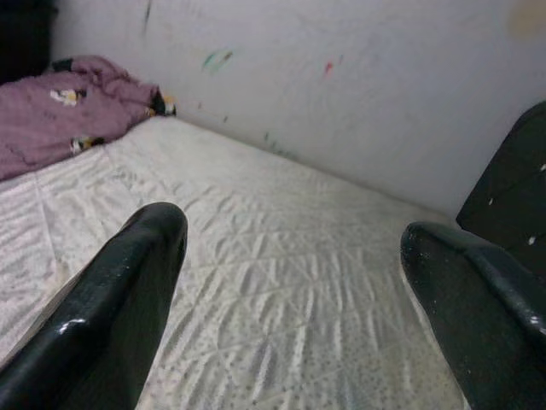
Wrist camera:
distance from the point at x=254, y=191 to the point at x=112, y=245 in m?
0.982 m.
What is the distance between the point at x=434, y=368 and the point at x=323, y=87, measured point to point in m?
0.988 m.
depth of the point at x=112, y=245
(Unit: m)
0.073 m.
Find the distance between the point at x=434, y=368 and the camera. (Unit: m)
0.656 m.
